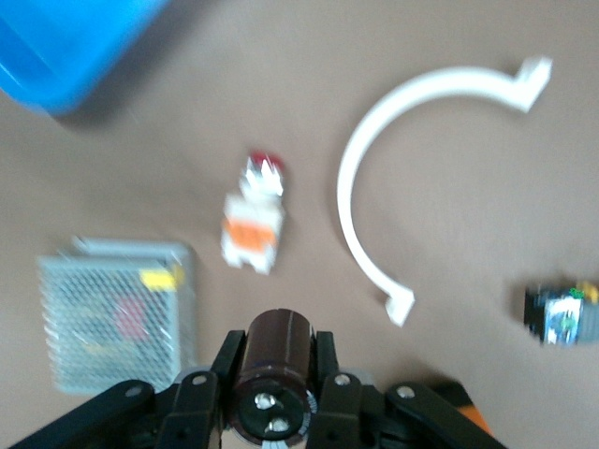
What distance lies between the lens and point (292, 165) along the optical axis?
26.8cm

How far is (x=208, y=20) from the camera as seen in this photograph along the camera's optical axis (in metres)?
0.250

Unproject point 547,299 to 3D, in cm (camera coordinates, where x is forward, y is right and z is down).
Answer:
(25.9, 17.7, 5.1)

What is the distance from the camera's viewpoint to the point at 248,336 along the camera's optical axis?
0.141m

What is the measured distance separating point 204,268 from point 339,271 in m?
0.107

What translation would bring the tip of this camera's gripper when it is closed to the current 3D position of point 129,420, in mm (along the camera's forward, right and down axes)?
(-62, -39, -8)

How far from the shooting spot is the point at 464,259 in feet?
0.902

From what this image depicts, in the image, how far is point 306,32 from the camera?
0.815 ft

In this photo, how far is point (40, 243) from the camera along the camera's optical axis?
29.5cm

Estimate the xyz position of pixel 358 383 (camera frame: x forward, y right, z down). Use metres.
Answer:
(0.115, 0.018, 0.050)

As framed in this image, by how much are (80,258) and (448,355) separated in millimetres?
296

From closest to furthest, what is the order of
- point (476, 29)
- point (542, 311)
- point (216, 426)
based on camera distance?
point (216, 426), point (476, 29), point (542, 311)

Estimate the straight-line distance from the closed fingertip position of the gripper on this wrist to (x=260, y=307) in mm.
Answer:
131

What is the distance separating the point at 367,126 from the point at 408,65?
0.177 ft

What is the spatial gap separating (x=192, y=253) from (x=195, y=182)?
0.056 meters

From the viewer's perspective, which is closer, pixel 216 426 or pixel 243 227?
pixel 216 426

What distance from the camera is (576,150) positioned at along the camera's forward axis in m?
0.253

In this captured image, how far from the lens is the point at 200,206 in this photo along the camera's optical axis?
0.916 ft

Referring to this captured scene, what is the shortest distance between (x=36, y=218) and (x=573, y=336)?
42.3 cm

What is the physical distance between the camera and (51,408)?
0.329 m

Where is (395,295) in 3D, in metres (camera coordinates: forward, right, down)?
(0.264, 0.068, 0.048)

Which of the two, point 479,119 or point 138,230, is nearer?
point 479,119

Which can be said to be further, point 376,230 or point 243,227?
point 376,230

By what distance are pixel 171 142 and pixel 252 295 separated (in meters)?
0.133

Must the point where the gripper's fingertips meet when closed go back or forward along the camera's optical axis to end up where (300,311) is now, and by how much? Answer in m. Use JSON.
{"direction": "forward", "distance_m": 0.128}

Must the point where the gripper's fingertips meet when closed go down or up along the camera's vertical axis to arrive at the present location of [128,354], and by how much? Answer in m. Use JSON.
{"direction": "down", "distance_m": 0.032}

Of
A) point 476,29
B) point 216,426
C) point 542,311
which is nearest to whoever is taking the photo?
point 216,426
